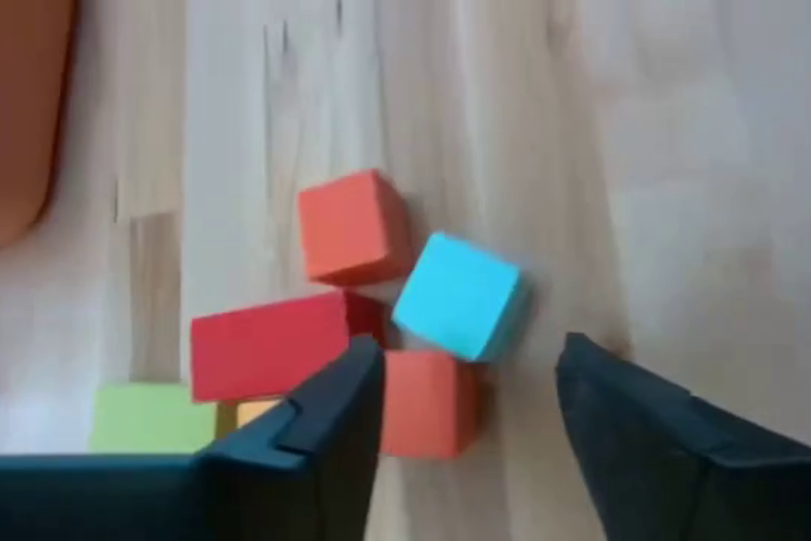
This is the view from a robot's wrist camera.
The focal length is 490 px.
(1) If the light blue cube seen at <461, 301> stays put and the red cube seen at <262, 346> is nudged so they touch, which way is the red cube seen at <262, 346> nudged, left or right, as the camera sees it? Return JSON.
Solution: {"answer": "right"}
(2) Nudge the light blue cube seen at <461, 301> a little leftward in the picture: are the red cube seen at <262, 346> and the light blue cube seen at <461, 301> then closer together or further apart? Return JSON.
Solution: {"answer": "closer together"}
